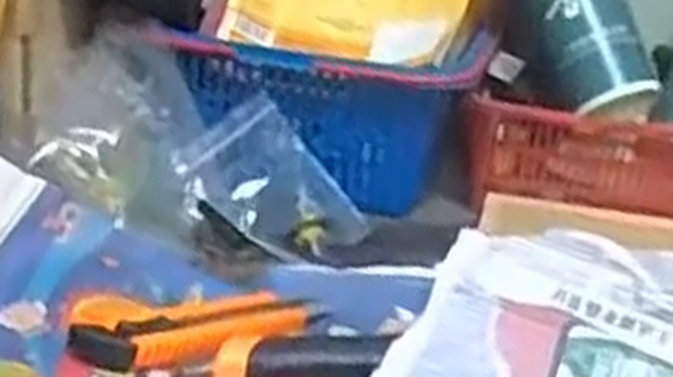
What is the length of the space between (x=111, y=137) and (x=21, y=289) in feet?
0.589

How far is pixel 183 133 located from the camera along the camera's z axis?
88.9 centimetres

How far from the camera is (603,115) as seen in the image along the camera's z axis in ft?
2.951

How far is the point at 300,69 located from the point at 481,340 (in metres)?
0.297

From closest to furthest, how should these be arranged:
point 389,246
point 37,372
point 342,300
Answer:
point 37,372, point 342,300, point 389,246

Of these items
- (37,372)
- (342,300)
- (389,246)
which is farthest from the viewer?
(389,246)

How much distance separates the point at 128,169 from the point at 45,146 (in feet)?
0.184

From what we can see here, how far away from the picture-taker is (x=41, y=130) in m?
0.881

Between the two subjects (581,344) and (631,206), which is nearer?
(581,344)

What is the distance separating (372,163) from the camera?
91.3 cm

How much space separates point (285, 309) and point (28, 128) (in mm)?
254

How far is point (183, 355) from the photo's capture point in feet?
2.116

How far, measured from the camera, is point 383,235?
0.863m

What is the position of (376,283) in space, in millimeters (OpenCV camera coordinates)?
(22, 53, 744)

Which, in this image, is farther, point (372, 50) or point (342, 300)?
point (372, 50)

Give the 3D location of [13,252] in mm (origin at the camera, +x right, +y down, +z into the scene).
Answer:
(-175, 34, 715)

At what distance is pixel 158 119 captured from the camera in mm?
890

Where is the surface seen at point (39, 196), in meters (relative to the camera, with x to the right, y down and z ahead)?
(-0.165, 0.004, 0.732)

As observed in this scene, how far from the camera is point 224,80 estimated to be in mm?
895

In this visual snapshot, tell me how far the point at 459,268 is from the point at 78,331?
0.647 feet

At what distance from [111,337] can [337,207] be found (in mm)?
249

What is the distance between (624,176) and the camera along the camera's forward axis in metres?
0.906
